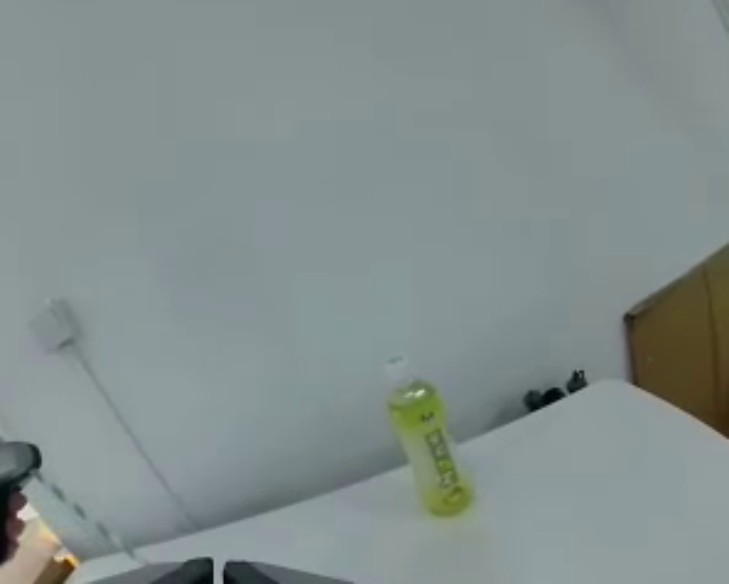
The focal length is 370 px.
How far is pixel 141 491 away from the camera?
614mm

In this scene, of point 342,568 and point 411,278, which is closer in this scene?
point 342,568

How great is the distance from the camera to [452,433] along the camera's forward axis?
0.754m

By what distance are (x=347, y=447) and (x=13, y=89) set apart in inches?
38.65

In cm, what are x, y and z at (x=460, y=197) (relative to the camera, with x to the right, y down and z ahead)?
(17.3, -16.8, 70.8)

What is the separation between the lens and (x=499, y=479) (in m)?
0.478

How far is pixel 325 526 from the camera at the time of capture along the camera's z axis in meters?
0.495

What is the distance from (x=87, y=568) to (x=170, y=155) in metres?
0.906

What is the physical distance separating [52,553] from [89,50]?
3.677 feet

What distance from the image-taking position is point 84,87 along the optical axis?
1.731ft

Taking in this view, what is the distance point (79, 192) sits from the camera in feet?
1.782

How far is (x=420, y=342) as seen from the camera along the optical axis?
2.350 feet

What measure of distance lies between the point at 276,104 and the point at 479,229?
16.29 inches

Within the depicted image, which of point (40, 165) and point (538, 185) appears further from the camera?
point (538, 185)

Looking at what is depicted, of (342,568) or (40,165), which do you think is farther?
(40,165)

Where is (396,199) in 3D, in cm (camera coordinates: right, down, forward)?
(5.8, -15.8, 68.0)

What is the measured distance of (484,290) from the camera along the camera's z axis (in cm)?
73.6

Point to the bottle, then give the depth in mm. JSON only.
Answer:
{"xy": [428, 440], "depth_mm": 414}
